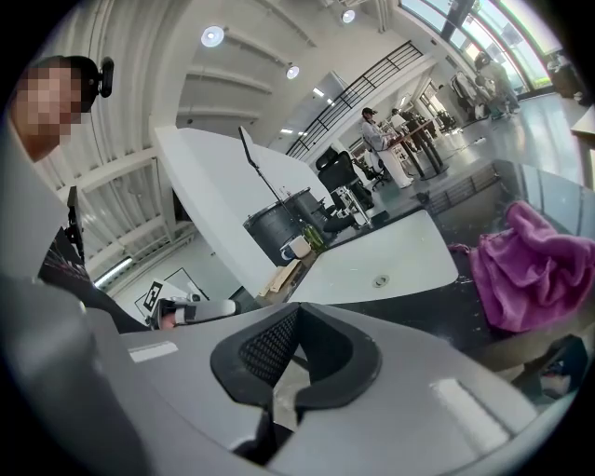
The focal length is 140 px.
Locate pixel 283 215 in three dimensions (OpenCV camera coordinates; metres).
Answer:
(-0.164, -0.263, 1.627)

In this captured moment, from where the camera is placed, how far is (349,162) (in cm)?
136.2

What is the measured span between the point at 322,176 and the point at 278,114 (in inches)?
180.33

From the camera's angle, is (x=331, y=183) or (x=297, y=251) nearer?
(x=297, y=251)

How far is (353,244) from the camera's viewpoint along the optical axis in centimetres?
49.4

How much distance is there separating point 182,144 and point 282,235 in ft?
4.640

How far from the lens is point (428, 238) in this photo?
0.810ft

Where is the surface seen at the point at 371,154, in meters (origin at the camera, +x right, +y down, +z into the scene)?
(1.425, -1.601, 2.246)

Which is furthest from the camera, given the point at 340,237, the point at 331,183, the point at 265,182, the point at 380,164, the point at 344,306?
the point at 380,164

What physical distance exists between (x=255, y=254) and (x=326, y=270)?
31.17 inches

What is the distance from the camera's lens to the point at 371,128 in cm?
187.1

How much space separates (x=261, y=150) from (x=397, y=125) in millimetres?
2927

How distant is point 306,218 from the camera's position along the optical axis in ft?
7.173

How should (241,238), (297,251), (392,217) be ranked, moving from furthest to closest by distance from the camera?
(241,238) > (297,251) > (392,217)

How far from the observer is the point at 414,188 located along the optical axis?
1.798 metres

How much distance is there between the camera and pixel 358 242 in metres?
0.474

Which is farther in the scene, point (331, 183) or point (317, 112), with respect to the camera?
point (317, 112)

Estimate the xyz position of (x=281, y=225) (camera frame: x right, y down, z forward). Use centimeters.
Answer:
(-17.9, -13.7, 157.2)

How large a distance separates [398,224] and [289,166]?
341.6 centimetres

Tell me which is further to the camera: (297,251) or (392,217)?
(297,251)

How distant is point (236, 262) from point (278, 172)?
237.5 cm

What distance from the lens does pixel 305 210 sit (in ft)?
7.034

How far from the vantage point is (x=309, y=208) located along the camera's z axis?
2.195m
